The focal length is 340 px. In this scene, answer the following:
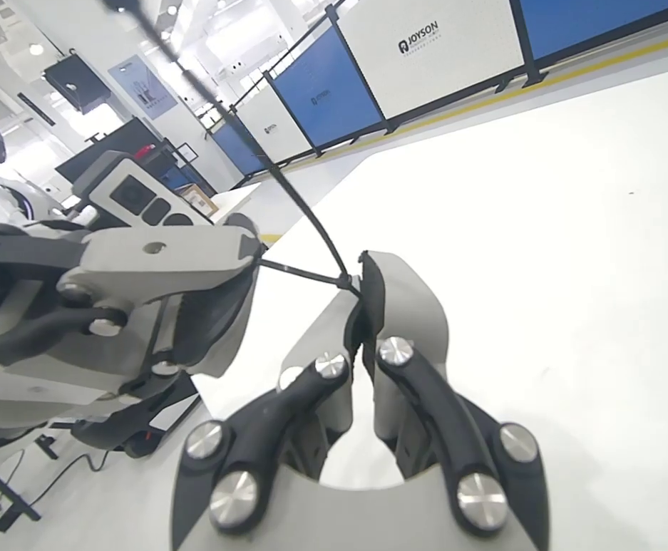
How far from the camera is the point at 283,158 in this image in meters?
4.829

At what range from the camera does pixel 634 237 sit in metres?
0.212

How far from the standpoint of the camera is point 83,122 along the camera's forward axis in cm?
536.6

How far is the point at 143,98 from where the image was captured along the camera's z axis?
4912 millimetres

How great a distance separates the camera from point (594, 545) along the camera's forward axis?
0.123 metres

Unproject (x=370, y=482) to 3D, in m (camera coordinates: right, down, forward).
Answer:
(0.027, 0.135, 0.205)

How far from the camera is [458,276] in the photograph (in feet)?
0.968

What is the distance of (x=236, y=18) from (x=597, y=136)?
650.8cm

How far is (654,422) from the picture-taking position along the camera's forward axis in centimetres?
13.8

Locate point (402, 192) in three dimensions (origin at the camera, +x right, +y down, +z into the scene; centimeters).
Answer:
(11.7, -13.4, 50.2)

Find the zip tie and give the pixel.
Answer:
(293, 190)

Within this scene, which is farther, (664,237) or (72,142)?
(72,142)

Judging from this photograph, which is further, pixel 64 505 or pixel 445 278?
pixel 64 505

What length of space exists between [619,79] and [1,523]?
423.8cm

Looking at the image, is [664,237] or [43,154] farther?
[43,154]

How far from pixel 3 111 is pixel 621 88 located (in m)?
7.048

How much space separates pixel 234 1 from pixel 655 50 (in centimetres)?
572.4

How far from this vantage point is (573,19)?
1710mm
